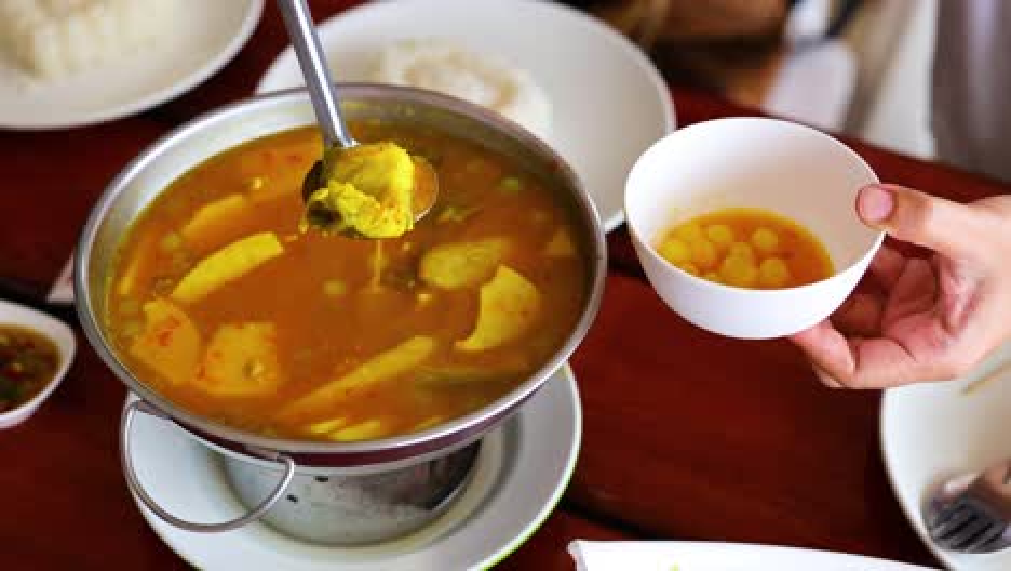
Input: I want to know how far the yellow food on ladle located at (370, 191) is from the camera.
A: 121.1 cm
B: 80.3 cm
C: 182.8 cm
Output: B
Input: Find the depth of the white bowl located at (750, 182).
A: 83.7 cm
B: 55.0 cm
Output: A
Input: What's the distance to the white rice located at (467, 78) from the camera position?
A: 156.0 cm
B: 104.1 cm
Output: B
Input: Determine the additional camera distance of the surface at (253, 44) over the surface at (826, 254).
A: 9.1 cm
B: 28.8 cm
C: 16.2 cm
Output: B
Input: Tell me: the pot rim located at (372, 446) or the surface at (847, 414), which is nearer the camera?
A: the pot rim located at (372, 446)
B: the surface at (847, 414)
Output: A
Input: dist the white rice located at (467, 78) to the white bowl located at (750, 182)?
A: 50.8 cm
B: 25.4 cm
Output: B
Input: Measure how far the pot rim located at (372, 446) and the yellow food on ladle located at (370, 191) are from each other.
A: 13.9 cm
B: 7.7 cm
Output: A
